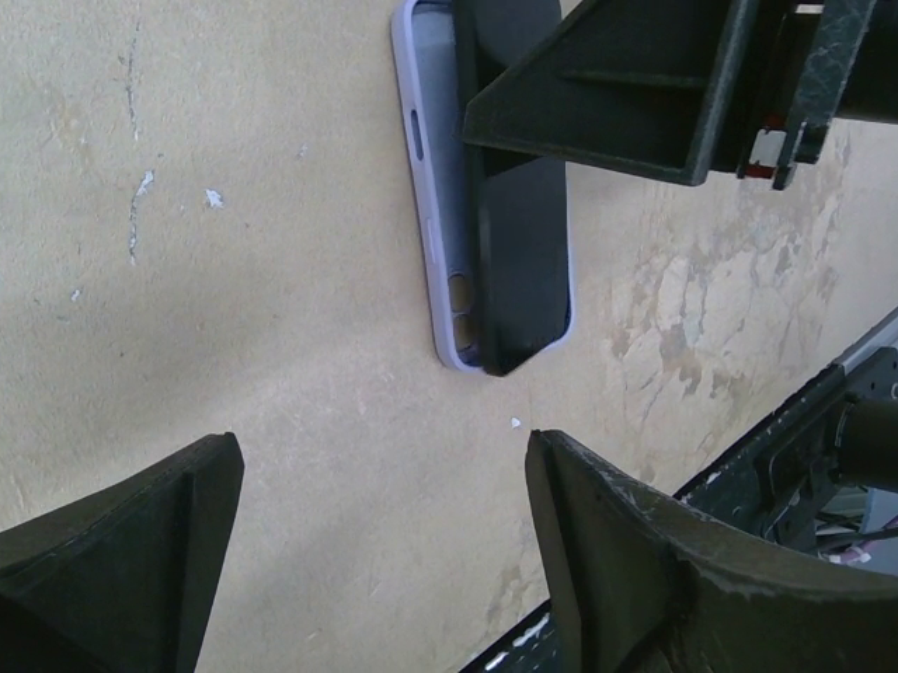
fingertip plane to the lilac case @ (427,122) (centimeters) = 13.9
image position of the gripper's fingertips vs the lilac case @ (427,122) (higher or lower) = lower
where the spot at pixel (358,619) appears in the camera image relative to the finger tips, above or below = below
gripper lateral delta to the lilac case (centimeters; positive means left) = -1.2
